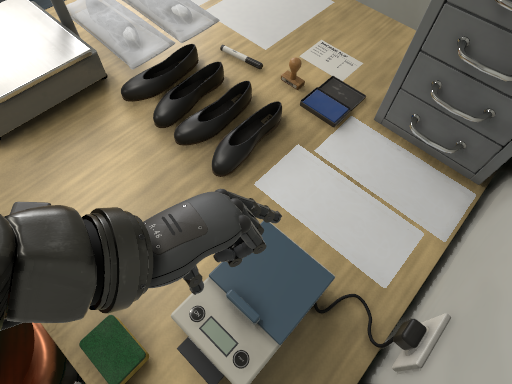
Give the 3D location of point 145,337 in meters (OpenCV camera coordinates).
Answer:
(-0.189, 0.248, 0.582)

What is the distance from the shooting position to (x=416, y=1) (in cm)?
142.2

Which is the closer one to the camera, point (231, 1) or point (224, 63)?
point (224, 63)

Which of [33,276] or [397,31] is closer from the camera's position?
[33,276]

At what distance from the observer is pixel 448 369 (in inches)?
14.15

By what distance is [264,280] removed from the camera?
0.53m

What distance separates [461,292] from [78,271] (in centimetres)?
50.5

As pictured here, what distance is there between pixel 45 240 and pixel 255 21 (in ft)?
3.39

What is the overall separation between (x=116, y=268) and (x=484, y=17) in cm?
66.7

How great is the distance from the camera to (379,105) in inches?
34.73

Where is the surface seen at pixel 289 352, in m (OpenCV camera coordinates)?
(0.057, 0.272, 0.579)

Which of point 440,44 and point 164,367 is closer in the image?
point 164,367

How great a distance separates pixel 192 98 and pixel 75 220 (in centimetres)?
68.7

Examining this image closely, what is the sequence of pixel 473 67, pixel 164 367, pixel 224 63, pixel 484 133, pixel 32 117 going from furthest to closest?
pixel 224 63, pixel 32 117, pixel 484 133, pixel 473 67, pixel 164 367

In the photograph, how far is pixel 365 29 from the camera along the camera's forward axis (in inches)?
41.10

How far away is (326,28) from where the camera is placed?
3.411ft

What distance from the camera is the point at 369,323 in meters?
0.60

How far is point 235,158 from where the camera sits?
742mm

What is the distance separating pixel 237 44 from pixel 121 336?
0.81 meters

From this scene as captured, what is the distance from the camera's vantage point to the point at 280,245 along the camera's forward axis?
56.3 centimetres

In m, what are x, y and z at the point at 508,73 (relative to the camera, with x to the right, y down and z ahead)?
(0.432, -0.203, 0.584)

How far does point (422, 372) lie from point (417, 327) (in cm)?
6.5

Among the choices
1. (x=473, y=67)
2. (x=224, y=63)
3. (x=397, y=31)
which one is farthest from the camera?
(x=397, y=31)
